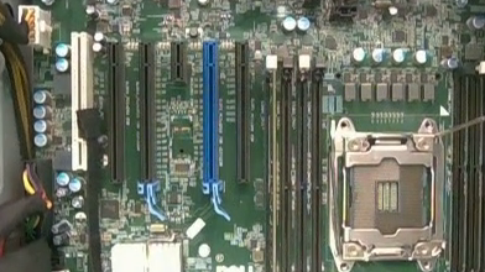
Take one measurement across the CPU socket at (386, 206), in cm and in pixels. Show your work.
True span ≈ 8.4 cm
Edge pixels: (385, 132), (387, 259)
Apparent span = √((387 − 385)² + (259 − 132)²) = 127 px
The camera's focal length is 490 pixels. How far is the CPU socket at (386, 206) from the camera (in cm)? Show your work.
Depth = focal length × true span ÷ apparent span = 490 × 8.4 ÷ 127 = 32.4 cm
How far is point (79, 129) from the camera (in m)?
0.29
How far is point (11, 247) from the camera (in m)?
0.27
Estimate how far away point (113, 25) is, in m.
0.32
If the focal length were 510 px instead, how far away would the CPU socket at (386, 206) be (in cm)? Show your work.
Depth = focal length × true span ÷ apparent span = 510 × 8.4 ÷ 127 = 33.7 cm
